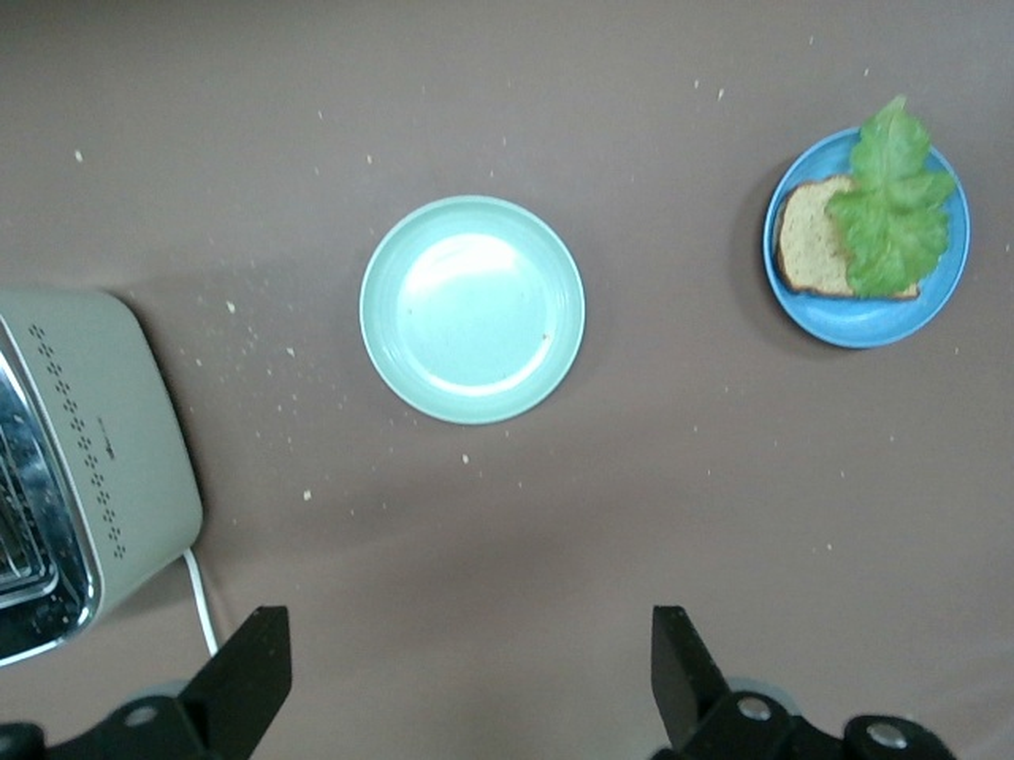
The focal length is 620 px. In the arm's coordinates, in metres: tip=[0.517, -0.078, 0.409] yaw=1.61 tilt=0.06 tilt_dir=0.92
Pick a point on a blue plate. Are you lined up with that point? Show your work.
Blue plate: pixel (472, 296)
Where the gripper would land: (480, 398)
Offset right in the image ≈ -0.004 m
Offset up in the image ≈ 0.093 m
Image right, in the arm's axes = (cos(yaw), sin(yaw)) = (cos(1.61), sin(1.61)) = (-0.039, 0.999)
Image up, in the arm's axes = (-sin(yaw), cos(yaw)) = (-0.999, -0.039)
Move = offset right × image right + offset up × image up = -0.004 × (-0.039, 0.999) + 0.093 × (-0.999, -0.039) = (-0.093, -0.008) m
Goal = tip + move = (0.517, -0.078) + (-0.093, -0.008) = (0.424, -0.086) m
Distance to move = √((-0.093)² + (-0.008)²) = 0.093 m
Lined up (within 0.02 m)? 0.093 ≥ 0.02, so no
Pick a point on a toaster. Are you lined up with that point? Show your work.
Toaster: pixel (100, 505)
Where the gripper would land: (480, 398)
Offset right in the image ≈ -0.257 m
Offset up in the image ≈ -0.045 m
Image right, in the arm's axes = (cos(yaw), sin(yaw)) = (cos(1.61), sin(1.61)) = (-0.039, 0.999)
Image up, in the arm's axes = (-sin(yaw), cos(yaw)) = (-0.999, -0.039)
Move = offset right × image right + offset up × image up = -0.257 × (-0.039, 0.999) + (-0.045) × (-0.999, -0.039) = (0.055, -0.255) m
Goal = tip + move = (0.517, -0.078) + (0.055, -0.255) = (0.572, -0.333) m
Distance to move = √(0.055² + (-0.255)²) = 0.261 m
Lined up (within 0.02 m)? 0.261 ≥ 0.02, so no
